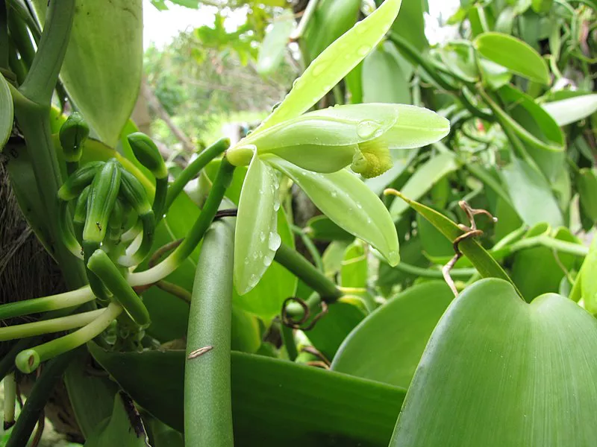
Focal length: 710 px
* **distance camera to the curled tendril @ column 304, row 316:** 12.0 inches
